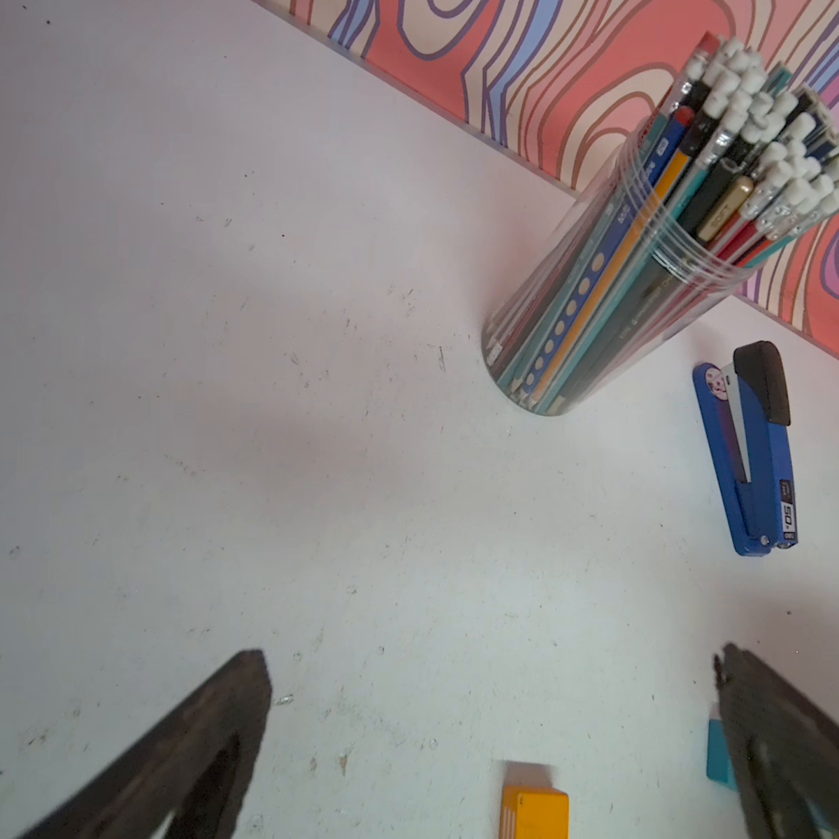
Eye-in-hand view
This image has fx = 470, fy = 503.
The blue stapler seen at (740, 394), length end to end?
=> 5.5 inches.
